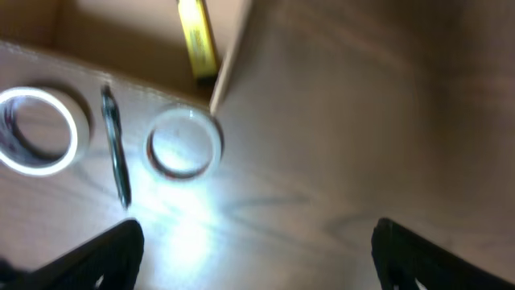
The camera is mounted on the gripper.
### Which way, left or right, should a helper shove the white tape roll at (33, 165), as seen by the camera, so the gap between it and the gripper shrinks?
right

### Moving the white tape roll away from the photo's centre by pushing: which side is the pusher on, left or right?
right

